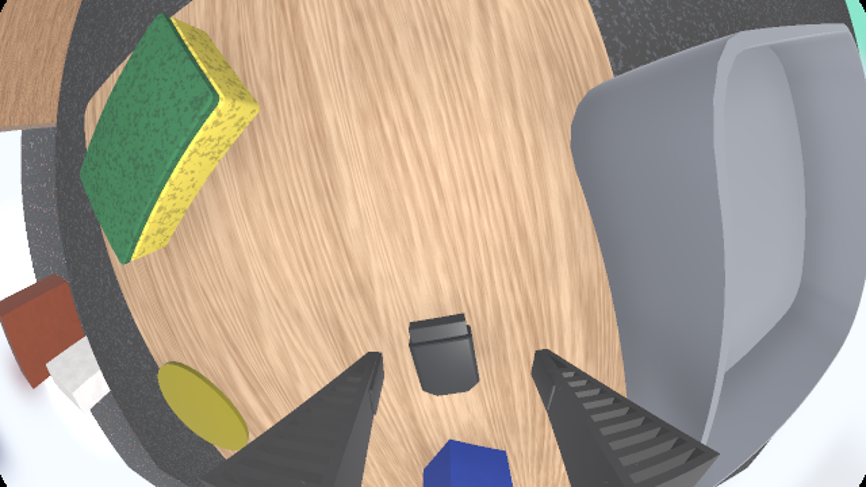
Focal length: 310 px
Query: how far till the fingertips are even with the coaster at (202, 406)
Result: 0.8cm
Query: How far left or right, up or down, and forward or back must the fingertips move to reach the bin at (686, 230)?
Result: 5.2cm to the right / 7.5cm up / 5.4cm back
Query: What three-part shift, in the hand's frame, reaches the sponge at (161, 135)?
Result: 11.6cm to the left / 10.6cm up / 2.6cm back
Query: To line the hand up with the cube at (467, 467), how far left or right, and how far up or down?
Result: 0.7cm to the right / 7.0cm down
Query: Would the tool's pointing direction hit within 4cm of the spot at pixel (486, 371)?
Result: yes
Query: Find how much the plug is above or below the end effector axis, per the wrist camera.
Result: 0.8cm up
